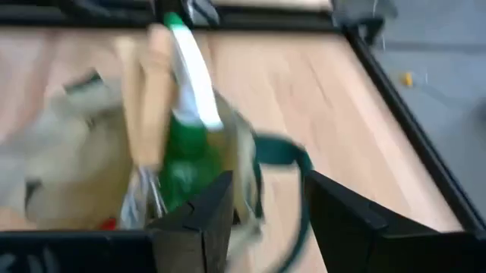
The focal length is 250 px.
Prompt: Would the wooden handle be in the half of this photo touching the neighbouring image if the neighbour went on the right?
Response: no

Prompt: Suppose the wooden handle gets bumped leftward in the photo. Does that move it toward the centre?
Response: no

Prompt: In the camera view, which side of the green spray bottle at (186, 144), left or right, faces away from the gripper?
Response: left

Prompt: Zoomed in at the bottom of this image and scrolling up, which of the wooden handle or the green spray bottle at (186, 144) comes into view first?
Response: the green spray bottle

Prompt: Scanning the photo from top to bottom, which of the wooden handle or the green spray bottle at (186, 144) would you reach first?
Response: the wooden handle

